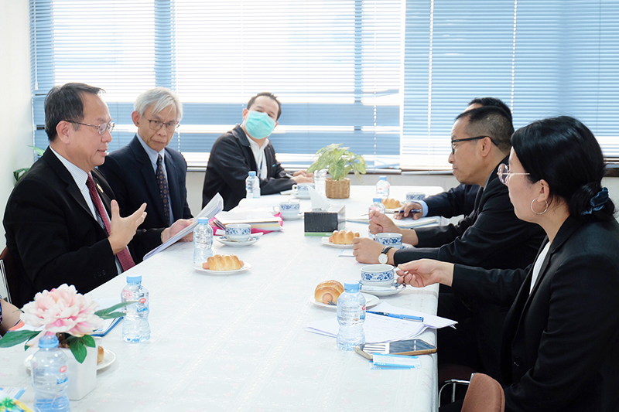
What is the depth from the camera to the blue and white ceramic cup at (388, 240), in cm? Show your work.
Edges: (374, 239), (402, 239)
Physical span parallel to the image plane ~ 10.5 cm
Span in pixels = 402 - 374 = 28 px
Focal length ~ 590 px
Depth = focal length * physical span / span in pixels = 590 * 10.5 / 28 = 221.2 cm
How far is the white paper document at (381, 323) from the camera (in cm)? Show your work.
Edges: (308, 331), (446, 318)
Physical span parallel to the image plane ~ 34.0 cm
Span in pixels = sqrt((446 - 308)**2 + (331 - 318)**2) = 139 px
Depth = focal length * physical span / span in pixels = 590 * 34.0 / 139 = 144.3 cm
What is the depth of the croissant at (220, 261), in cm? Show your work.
Edges: (202, 263), (243, 263)
Physical span parallel to the image plane ~ 13.7 cm
Span in pixels = 243 - 202 = 41 px
Depth = focal length * physical span / span in pixels = 590 * 13.7 / 41 = 197.1 cm
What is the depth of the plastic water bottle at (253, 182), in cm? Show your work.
Edges: (252, 170), (253, 198)
Physical span parallel to the image plane ~ 17.2 cm
Span in pixels = sqrt((253 - 252)**2 + (198 - 170)**2) = 28 px
Depth = focal length * physical span / span in pixels = 590 * 17.2 / 28 = 362.4 cm
